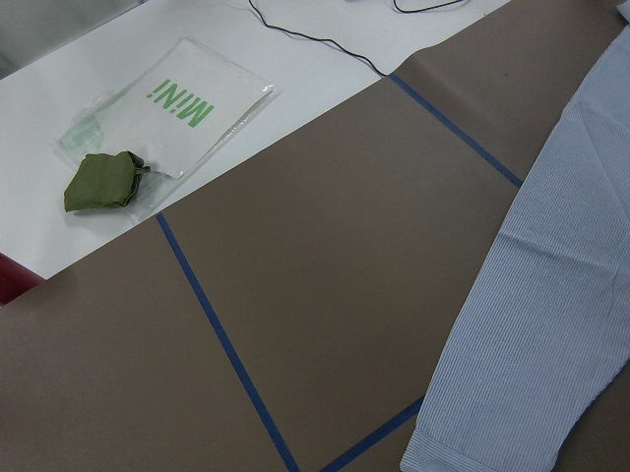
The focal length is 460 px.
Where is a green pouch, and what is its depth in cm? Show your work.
Pixel: (102, 182)
Edges: (69, 183), (141, 177)
Span in pixels = sqrt((141 - 69)**2 + (183 - 177)**2) = 72 px
Actual span ~ 12.7 cm
Depth = focal length * actual span / span in pixels = 460 * 12.7 / 72 = 81.1 cm
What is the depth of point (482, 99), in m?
0.642
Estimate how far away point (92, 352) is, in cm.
55.6
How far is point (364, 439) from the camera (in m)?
0.458
